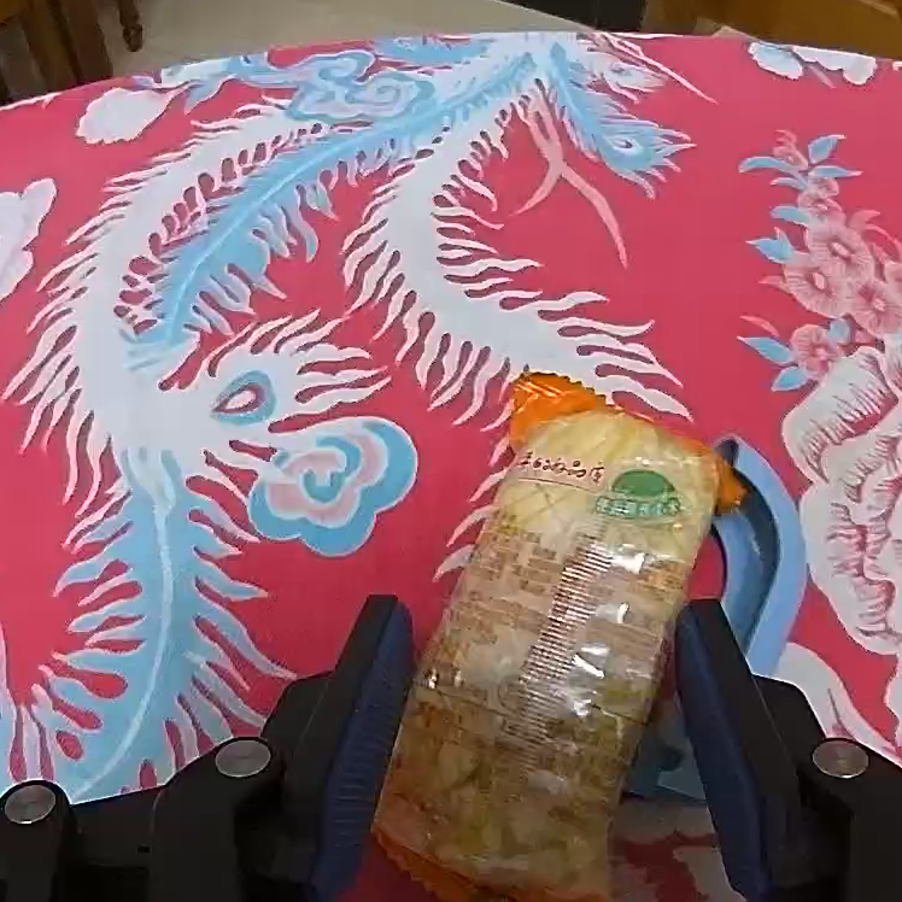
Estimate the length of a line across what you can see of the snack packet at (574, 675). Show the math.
Physical size ≈ 3.8 cm
Edges: (435, 635), (654, 698)
Size in pixels = √((654 - 435)² + (698 - 635)²) = 228 px
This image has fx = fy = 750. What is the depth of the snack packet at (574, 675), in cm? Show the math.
Depth = focal length × physical size / size in pixels = 750 × 3.8 / 228 = 12.5 cm
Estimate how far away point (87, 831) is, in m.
0.07
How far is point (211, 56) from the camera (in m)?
1.21
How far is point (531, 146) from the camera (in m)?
0.23
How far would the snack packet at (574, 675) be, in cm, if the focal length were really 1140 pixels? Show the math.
Depth = focal length × physical size / size in pixels = 1140 × 3.8 / 228 = 19.0 cm
